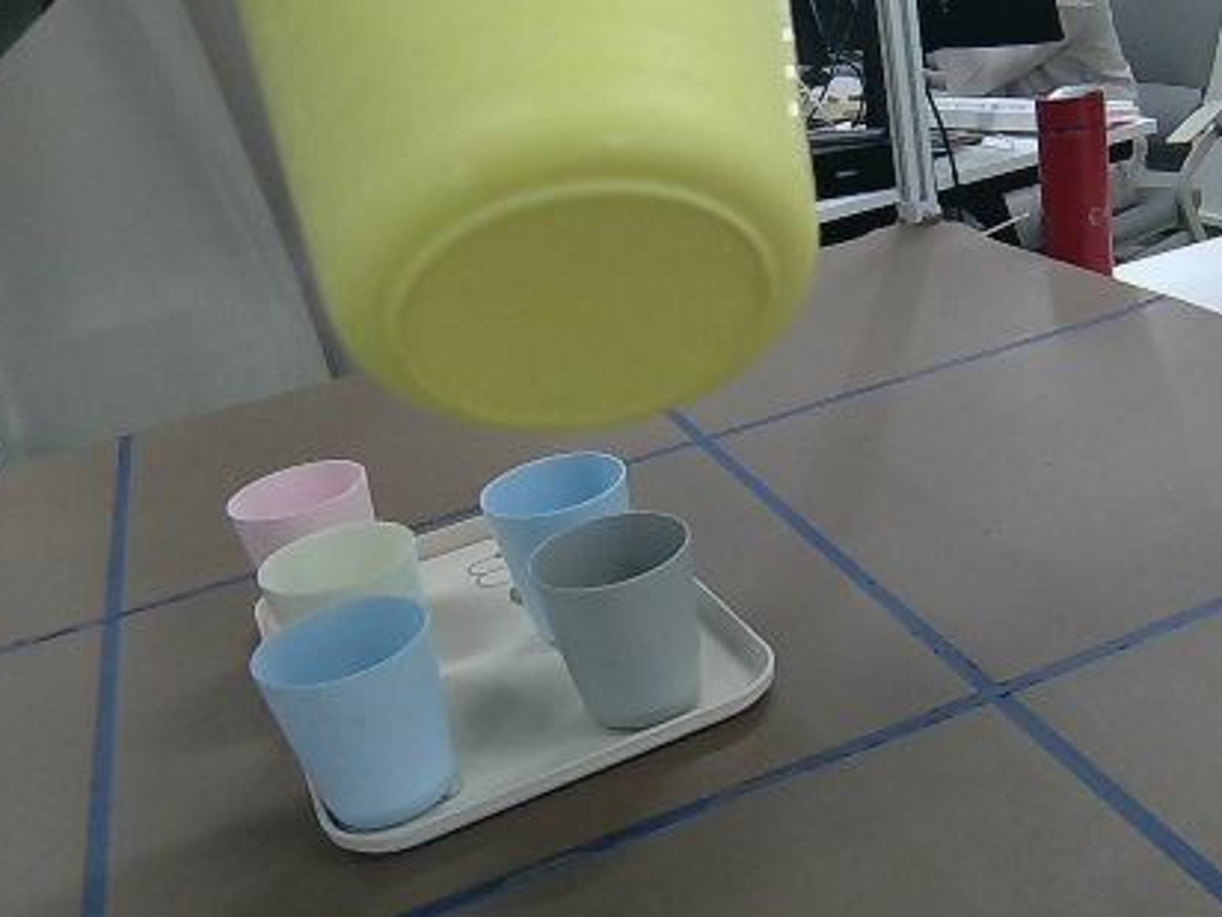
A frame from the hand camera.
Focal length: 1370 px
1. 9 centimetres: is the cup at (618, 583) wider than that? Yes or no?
No
